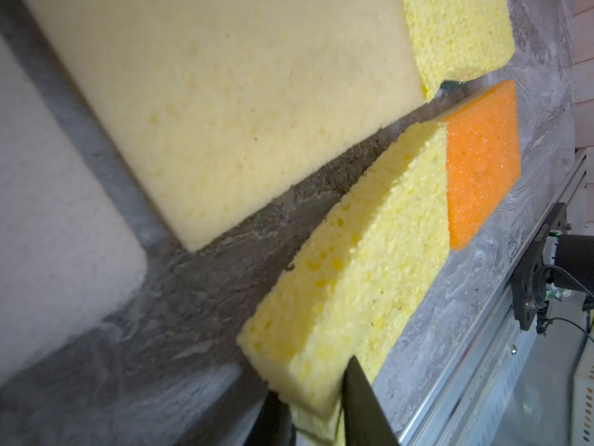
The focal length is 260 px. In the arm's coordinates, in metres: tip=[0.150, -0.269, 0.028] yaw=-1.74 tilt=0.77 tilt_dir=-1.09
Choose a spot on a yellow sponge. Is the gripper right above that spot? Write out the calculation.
Yellow sponge: at (361, 265)
Going straight down, the gripper lands at: (320, 367)
Error right in the picture ≈ 0.001 m
Error up in the picture ≈ 0.039 m
Picture right, in the arm's axes = (cos(yaw), sin(yaw)) = (cos(-1.74), sin(-1.74)) = (-0.168, -0.986)
Picture up, in the arm's axes = (-sin(yaw), cos(yaw)) = (0.986, -0.168)
Move = error right × picture right + error up × picture up = 0.001 × (-0.168, -0.986) + 0.039 × (0.986, -0.168) = (0.038, -0.008) m
Target = tip + move = (0.150, -0.269) + (0.038, -0.008) = (0.188, -0.277) m
Distance to move = √(0.038² + (-0.008)²) = 0.039 m
Lined up (within 0.02 m)? 0.039 ≥ 0.02, so no
